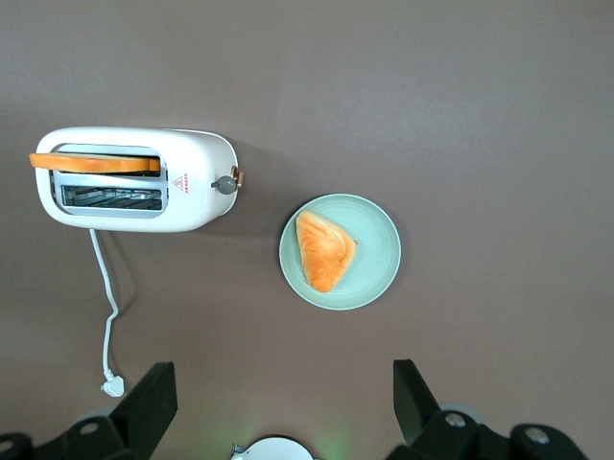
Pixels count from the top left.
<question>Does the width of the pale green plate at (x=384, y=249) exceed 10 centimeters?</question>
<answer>Yes.</answer>
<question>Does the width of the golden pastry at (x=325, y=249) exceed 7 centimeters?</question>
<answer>Yes.</answer>
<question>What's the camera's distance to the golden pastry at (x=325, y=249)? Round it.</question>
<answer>It's about 58 centimeters away.</answer>
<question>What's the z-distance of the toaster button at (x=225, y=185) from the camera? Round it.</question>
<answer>47 centimeters.</answer>
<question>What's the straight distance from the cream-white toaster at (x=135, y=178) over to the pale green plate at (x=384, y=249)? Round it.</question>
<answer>That's roughly 39 centimeters.</answer>
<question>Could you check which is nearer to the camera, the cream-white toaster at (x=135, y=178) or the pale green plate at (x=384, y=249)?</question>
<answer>The cream-white toaster is closer to the camera.</answer>
